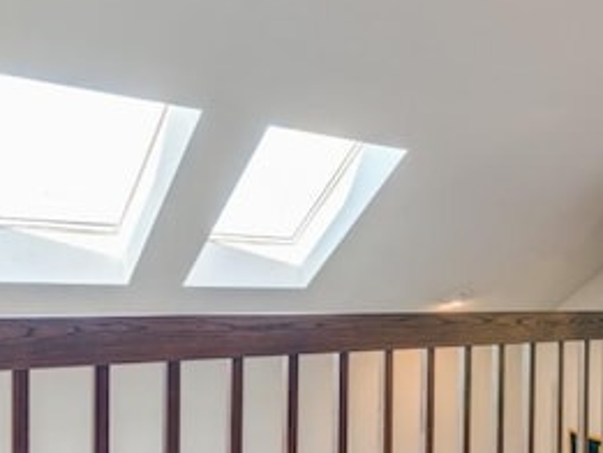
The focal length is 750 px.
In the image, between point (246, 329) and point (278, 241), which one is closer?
point (246, 329)

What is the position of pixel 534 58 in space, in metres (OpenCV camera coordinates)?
(0.94, -0.66, 2.98)

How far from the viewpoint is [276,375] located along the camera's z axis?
420cm

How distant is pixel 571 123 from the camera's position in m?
3.37

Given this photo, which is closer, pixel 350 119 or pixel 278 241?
pixel 350 119

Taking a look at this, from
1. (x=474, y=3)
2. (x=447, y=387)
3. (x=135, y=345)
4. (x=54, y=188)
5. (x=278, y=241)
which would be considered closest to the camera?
(x=135, y=345)

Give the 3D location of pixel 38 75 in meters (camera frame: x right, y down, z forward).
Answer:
(-0.77, -0.44, 2.44)

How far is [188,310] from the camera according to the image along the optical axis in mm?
3605

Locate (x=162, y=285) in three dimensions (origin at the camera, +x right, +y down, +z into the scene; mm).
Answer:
(-596, 272, 3424)

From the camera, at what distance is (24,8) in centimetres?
224

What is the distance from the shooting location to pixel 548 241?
167 inches

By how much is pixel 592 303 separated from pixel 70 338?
13.6 feet

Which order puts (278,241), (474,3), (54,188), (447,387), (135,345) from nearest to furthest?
(135,345) < (474,3) < (54,188) < (278,241) < (447,387)

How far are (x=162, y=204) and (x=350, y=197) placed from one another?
2.96ft

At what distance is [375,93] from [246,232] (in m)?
1.14

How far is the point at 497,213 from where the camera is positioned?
3799 millimetres

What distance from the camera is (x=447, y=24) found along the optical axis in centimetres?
273

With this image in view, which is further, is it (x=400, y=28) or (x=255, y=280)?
(x=255, y=280)

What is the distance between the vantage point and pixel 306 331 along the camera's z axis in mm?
2206

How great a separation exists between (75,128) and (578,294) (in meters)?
3.59

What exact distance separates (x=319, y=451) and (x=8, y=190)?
2334 millimetres

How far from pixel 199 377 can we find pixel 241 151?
55.4 inches

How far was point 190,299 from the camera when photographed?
3.58 metres
